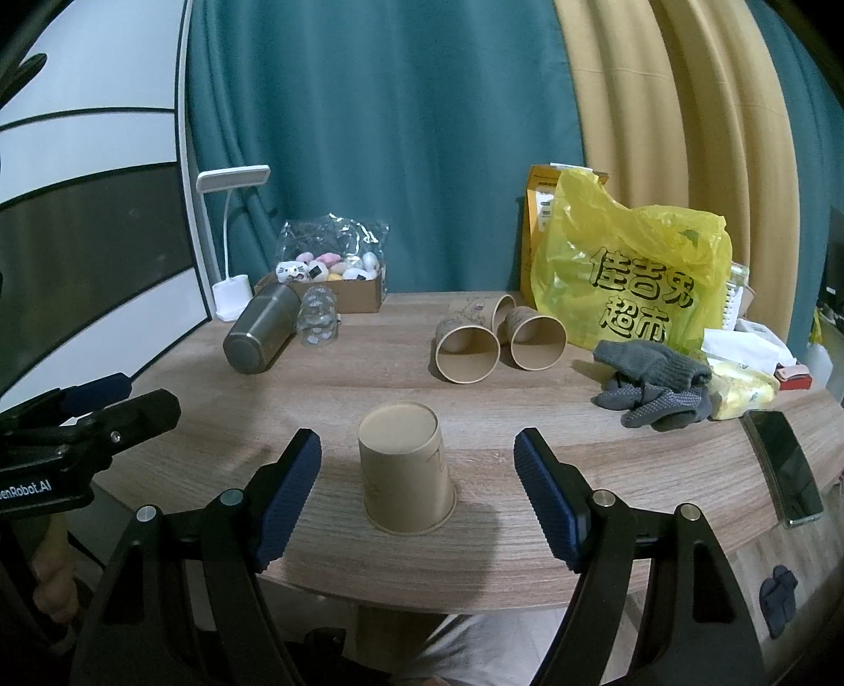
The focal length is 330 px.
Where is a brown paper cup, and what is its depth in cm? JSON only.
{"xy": [409, 489], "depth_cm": 19.4}
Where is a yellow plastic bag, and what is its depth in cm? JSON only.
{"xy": [616, 272], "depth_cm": 39.8}
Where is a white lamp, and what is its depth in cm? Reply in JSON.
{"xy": [232, 294], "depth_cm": 63.5}
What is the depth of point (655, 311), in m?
0.347
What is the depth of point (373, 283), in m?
0.573
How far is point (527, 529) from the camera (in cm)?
20.5
